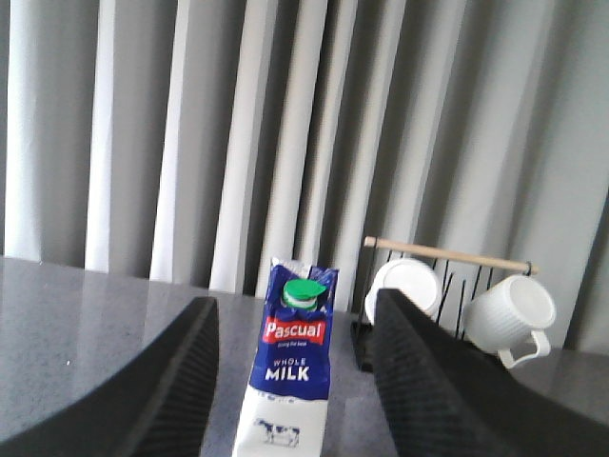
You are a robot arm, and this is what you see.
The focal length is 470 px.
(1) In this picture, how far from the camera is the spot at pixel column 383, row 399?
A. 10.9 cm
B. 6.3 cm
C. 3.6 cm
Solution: A.
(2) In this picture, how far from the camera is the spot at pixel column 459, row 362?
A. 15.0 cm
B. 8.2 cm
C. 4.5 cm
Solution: B.
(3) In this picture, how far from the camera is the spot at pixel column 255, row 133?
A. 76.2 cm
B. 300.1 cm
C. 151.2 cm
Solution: A.
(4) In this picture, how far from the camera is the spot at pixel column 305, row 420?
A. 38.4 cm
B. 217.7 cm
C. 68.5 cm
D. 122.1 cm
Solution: A.
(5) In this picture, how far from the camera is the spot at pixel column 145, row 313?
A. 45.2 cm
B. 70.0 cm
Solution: B.
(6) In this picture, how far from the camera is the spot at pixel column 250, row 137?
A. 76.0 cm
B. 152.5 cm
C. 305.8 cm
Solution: A.
